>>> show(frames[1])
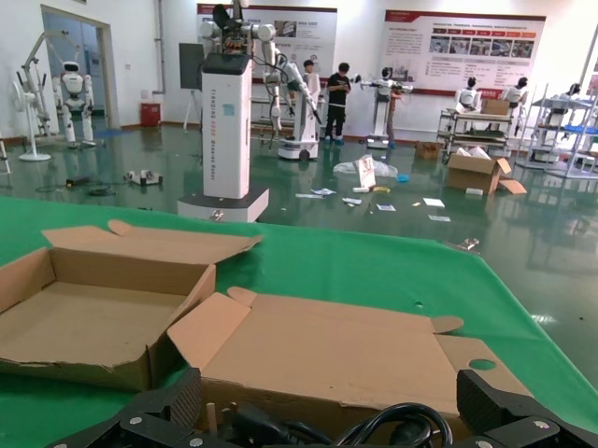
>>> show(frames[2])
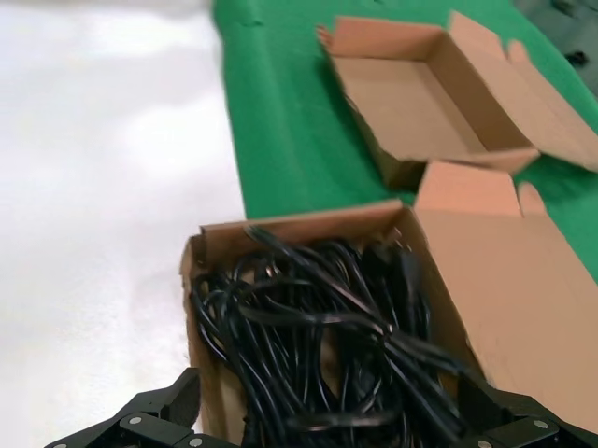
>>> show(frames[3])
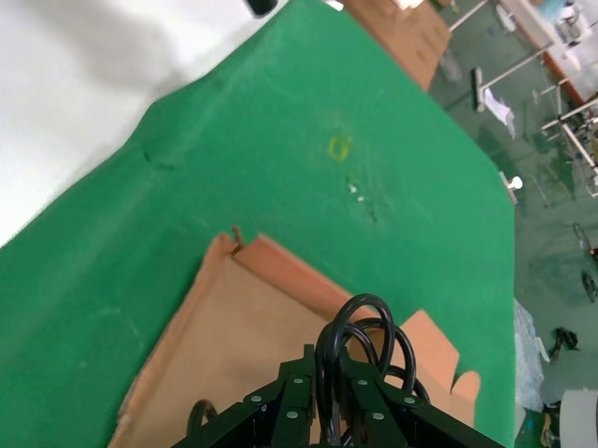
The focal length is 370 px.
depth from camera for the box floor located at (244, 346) 34 cm.
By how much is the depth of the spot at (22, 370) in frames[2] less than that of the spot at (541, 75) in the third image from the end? 611 cm.
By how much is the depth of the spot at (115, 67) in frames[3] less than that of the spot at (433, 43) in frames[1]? 610 cm.
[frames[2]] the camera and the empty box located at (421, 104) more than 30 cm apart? Yes.
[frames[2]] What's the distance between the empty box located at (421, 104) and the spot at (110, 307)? 46 cm.
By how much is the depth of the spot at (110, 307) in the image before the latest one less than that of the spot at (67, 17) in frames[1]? 531 cm.
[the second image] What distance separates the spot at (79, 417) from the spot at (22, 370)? 5 cm.
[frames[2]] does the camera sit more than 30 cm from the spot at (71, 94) Yes.
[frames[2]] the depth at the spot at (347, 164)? 42 cm.
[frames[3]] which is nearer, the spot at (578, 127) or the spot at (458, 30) The spot at (458, 30).
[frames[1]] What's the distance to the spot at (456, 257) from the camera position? 68 cm.
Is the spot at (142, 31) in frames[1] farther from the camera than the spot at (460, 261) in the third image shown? Yes.
